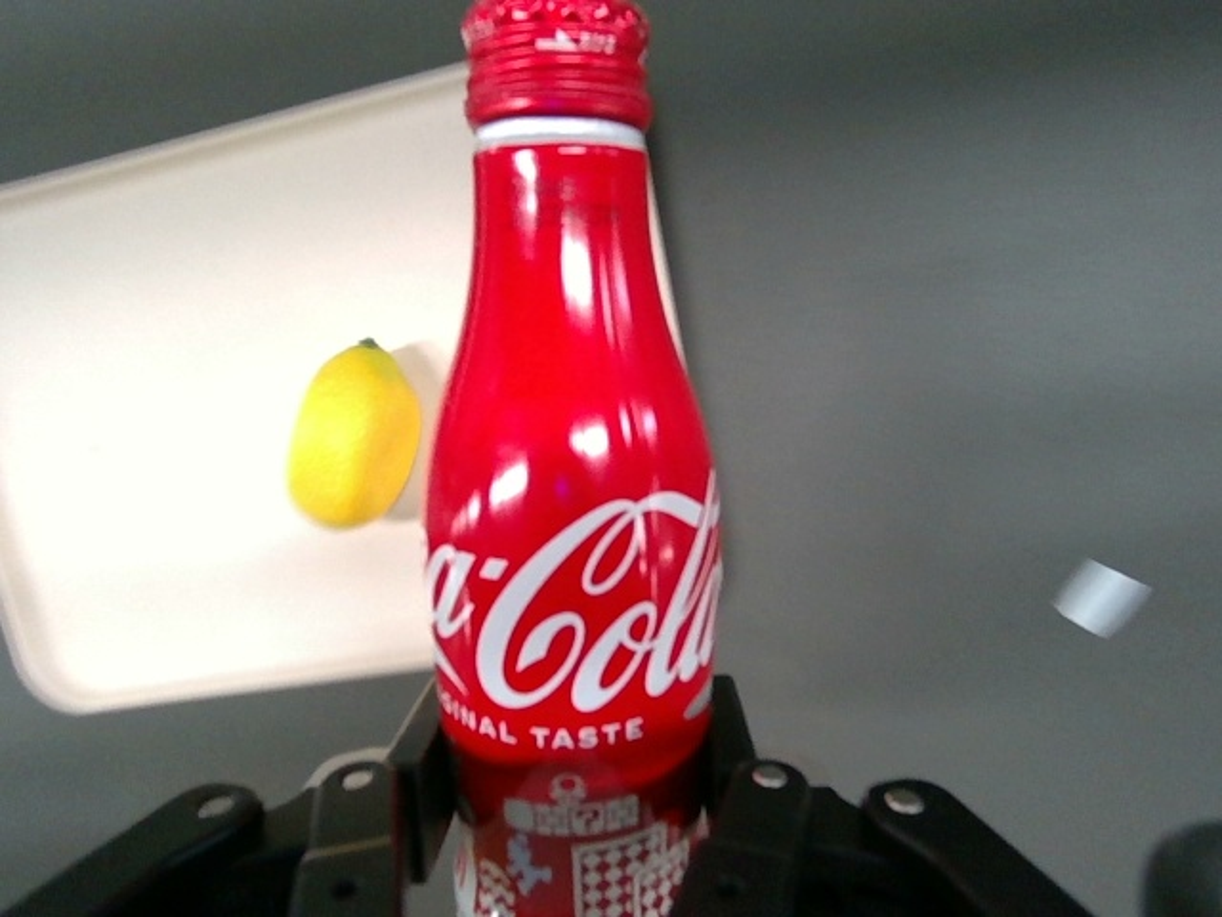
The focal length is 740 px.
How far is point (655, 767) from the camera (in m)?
0.110
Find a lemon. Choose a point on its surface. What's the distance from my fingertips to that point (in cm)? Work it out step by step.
Where the fingertips would meet: at (573, 712), depth ≈ 15.5 cm
Lemon: at (358, 432), depth ≈ 29.7 cm
Forward = object depth - fingertip depth = 29.7 - 15.5 = 14.2 cm
Right of the fingertips ≈ -9.6 cm
Down from the fingertips ≈ -6.4 cm
Straight-line distance = √(forward² + right² + down²) = √(14.2² + (-9.6)² + (-6.4)²) = 18.3 cm
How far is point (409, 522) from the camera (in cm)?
35.5
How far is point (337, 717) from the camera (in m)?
0.374
